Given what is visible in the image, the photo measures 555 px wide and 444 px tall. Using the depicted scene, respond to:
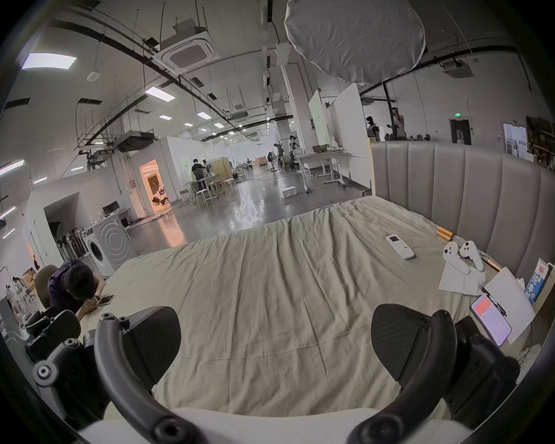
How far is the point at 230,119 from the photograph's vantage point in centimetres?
666.6

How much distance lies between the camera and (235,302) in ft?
1.575

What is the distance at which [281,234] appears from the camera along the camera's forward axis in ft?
2.790

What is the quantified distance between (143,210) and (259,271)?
805.3 centimetres

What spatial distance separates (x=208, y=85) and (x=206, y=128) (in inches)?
79.70

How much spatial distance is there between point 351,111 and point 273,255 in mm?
2866

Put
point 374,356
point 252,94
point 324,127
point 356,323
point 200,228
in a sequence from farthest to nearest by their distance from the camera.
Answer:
point 252,94 > point 324,127 > point 200,228 > point 356,323 > point 374,356

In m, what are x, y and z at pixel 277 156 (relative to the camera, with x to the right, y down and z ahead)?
(-0.004, -2.718, 6.752)

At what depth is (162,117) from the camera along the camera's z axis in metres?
5.300

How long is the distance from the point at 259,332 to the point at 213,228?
8.991 feet

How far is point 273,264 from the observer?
63.4 centimetres

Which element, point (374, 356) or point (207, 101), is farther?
point (207, 101)

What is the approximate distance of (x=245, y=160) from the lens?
276.07 inches

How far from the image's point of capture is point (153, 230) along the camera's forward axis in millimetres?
3886

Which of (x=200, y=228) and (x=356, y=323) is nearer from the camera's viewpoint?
(x=356, y=323)

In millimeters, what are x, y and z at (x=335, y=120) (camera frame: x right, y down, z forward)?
(1269, -2226, 3218)

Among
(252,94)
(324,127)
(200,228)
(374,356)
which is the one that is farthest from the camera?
(252,94)

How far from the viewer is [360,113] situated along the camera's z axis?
81.46 inches

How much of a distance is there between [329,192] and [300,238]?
2544 millimetres

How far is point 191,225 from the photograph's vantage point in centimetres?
340.3

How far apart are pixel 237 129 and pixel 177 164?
2.914 m

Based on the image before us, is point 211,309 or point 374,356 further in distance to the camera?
point 211,309

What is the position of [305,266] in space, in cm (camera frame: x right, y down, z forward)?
(9.6, 15.4, 57.7)
